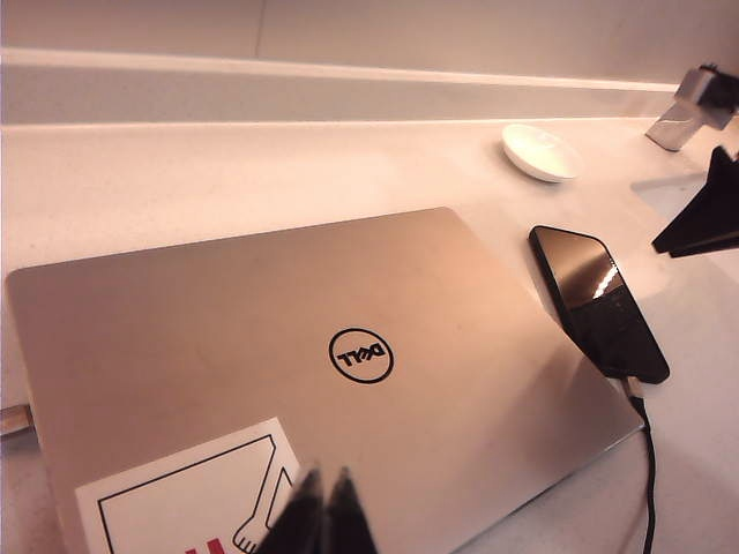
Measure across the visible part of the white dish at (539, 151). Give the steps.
Real size ≈ 9.4 cm
Opposite edges: (501, 135), (574, 171)
Apparent size = √((574 - 501)² + (171 - 135)²) = 81 px
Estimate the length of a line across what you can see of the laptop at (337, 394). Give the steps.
Real size ≈ 32.4 cm
Opposite edges: (39, 438), (586, 359)
Apparent size = √((586 - 39)² + (438 - 359)²) = 553 px
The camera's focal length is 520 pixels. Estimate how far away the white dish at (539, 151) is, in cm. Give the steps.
Distance = focal length × real size / apparent size = 520 × 9.4 / 81 = 60.3 cm
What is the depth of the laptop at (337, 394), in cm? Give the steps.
Distance = focal length × real size / apparent size = 520 × 32.4 / 553 = 30.5 cm
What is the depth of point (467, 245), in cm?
42.3
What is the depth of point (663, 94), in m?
0.852
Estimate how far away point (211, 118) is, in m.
0.462
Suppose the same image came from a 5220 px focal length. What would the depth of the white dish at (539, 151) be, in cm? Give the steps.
Distance = focal length × real size / apparent size = 5220 × 9.4 / 81 = 605.8 cm
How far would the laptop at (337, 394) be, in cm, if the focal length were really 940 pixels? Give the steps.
Distance = focal length × real size / apparent size = 940 × 32.4 / 553 = 55.1 cm
